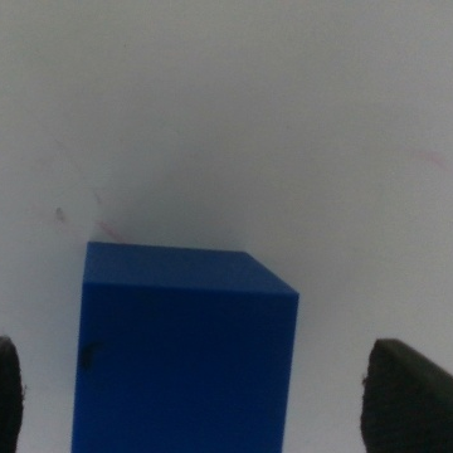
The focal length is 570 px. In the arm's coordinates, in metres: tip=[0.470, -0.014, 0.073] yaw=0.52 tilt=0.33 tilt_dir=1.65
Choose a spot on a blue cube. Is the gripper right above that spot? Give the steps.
Blue cube: pixel (183, 346)
Going straight down, the gripper lands at: (183, 371)
Offset right in the picture ~ 0.000 m
Offset up in the picture ~ 0.006 m
Picture right, in the arm's axes = (cos(yaw), sin(yaw)) = (cos(0.52), sin(0.52)) = (0.868, 0.497)
Picture up, in the arm's axes = (-sin(yaw), cos(yaw)) = (-0.497, 0.868)
Move = offset right * picture right + offset up * picture up = 0.000 * (0.868, 0.497) + 0.006 * (-0.497, 0.868) = (-0.003, 0.005) m
Goal = tip + move = (0.470, -0.014) + (-0.003, 0.005) = (0.467, -0.009) m
Distance to move = sqrt((-0.003)**2 + 0.005**2) = 0.006 m
Lined up (within 0.02 m)? 0.006 < 0.02, so yes
